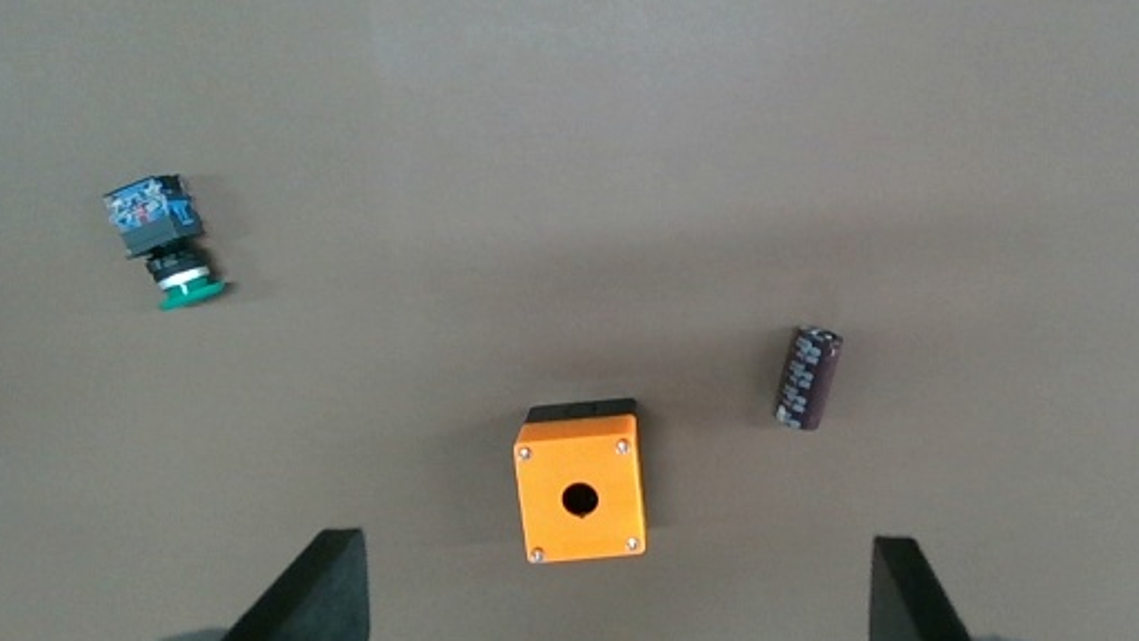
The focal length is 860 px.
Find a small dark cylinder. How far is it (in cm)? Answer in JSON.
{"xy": [806, 377], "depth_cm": 54.5}
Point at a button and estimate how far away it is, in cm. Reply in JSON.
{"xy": [165, 241], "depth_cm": 51.1}
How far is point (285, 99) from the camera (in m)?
0.531
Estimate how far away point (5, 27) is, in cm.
51.8
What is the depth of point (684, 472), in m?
0.579
